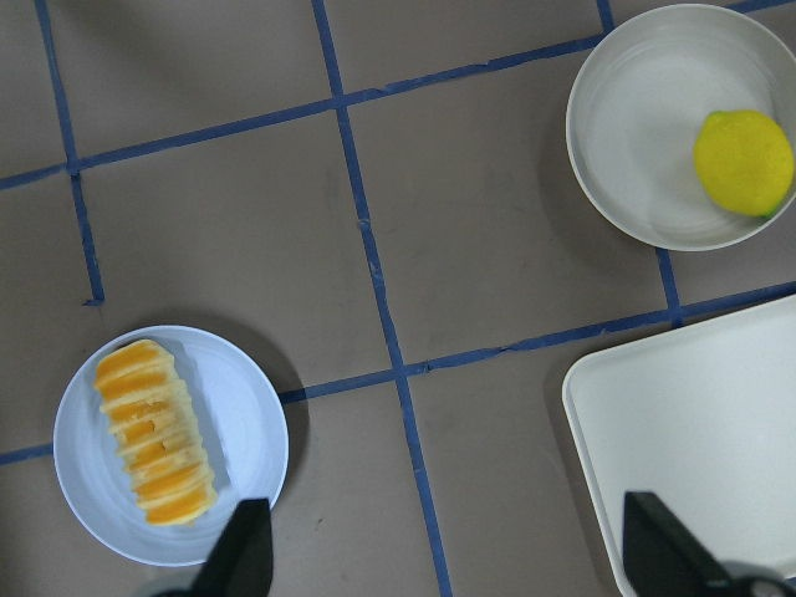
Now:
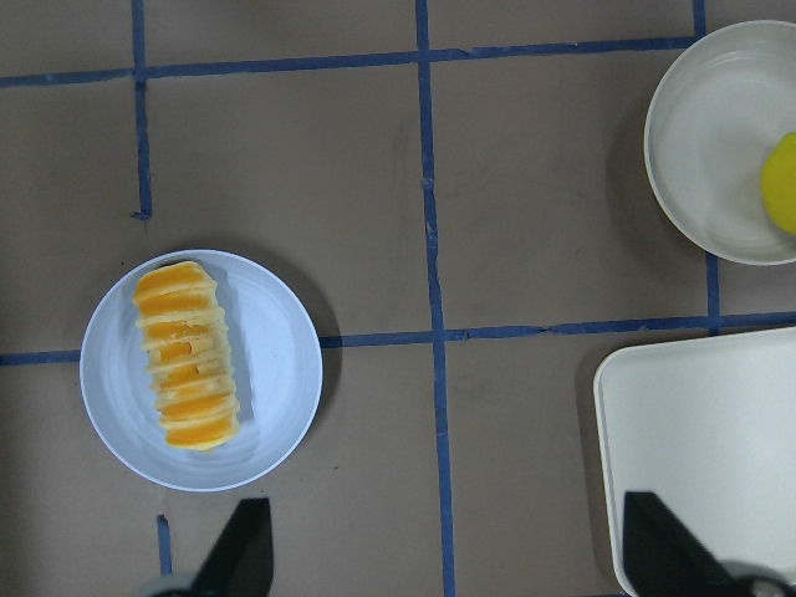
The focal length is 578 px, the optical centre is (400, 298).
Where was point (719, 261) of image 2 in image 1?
[669, 252]
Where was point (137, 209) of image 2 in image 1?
[89, 296]
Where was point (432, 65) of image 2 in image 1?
[349, 108]
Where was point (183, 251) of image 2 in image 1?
[137, 330]
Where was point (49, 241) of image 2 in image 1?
[11, 341]
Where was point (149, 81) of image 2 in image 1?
[83, 172]
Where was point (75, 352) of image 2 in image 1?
[49, 445]
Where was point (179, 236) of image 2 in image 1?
[133, 316]
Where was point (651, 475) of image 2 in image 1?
[636, 479]
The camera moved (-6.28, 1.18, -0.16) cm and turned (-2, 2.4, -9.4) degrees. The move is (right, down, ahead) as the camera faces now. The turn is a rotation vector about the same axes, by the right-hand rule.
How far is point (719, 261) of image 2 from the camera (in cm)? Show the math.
In image 1: (669, 252)
Lens distortion: small
Without the rotation = (669, 252) rotated by (2, -2.4, 9.4) degrees = (646, 275)
Shift in x = 646 - 719 = -73 px
Pixels from centre = 646 - 400 = 246 px
Depth = (focal length · move right - pixels from centre · move ahead) / shift = (578 · (-6.28) - 246 · (-0.16)) / (-73) = (-3629.84 - (-39.36)) / (-73) = -3590.48 / (-73) = 49.2 cm
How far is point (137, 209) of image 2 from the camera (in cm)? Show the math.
In image 1: (89, 296)
Lens distortion: small
Without the rotation = (89, 296) rotated by (2, -2.4, 9.4) degrees = (63, 221)
Shift in x = 63 - 137 = -74 px
Pixels from centre = 63 - 400 = -337 px
Depth = (focal length · move right - pixels from centre · move ahead) / shift = (578 · (-6.28) - (-337) · (-0.16)) / (-74) = (-3629.84 - 53.92) / (-74) = -3683.76 / (-74) = 49.8 cm
